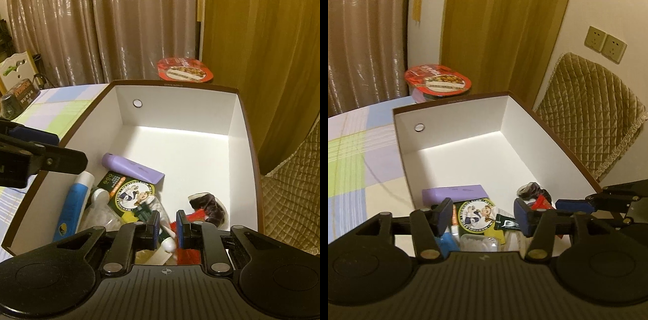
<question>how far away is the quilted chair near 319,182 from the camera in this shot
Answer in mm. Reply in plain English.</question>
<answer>The scene depth at the quilted chair near 319,182 is 404 millimetres.</answer>
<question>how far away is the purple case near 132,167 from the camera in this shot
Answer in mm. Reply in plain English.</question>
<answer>The scene depth at the purple case near 132,167 is 305 millimetres.</answer>
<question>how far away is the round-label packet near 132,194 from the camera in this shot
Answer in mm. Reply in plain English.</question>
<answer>The scene depth at the round-label packet near 132,194 is 280 millimetres.</answer>
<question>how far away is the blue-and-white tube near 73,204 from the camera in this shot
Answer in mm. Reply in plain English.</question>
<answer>The scene depth at the blue-and-white tube near 73,204 is 225 millimetres.</answer>
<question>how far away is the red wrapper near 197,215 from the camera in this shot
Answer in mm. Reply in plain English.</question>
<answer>The scene depth at the red wrapper near 197,215 is 218 millimetres.</answer>
